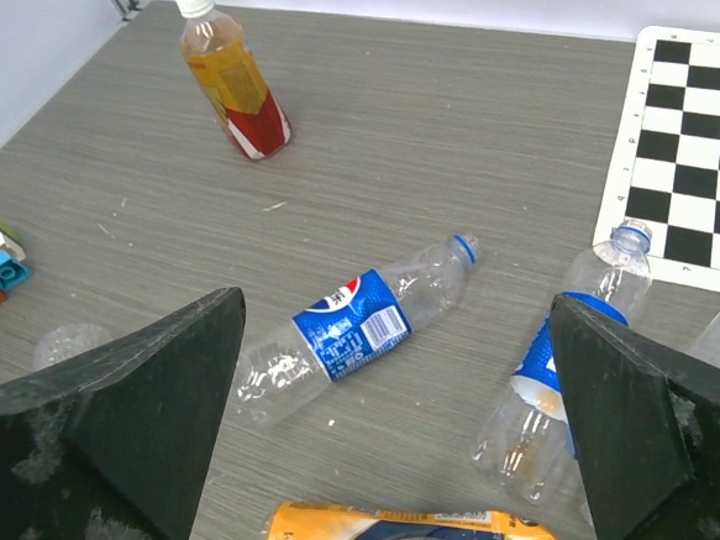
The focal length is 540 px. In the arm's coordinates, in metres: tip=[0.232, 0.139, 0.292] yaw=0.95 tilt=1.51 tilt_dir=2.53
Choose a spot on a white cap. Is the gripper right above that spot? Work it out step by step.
White cap: at (194, 1)
Where the gripper would land: (470, 501)
Error right in the image ≈ -0.202 m
Error up in the image ≈ 0.378 m
Image right, in the arm's axes = (cos(yaw), sin(yaw)) = (cos(0.95), sin(0.95)) = (0.582, 0.813)
Image up, in the arm's axes = (-sin(yaw), cos(yaw)) = (-0.813, 0.582)
Move = error right * image right + error up * image up = -0.202 * (0.582, 0.813) + 0.378 * (-0.813, 0.582) = (-0.425, 0.056) m
New position = tip + move = (0.232, 0.139) + (-0.425, 0.056) = (-0.193, 0.195) m
Length of the move = sqrt((-0.425)^2 + 0.056^2) = 0.429 m
Lined up (within 0.02 m)? 0.429 >= 0.02, so no
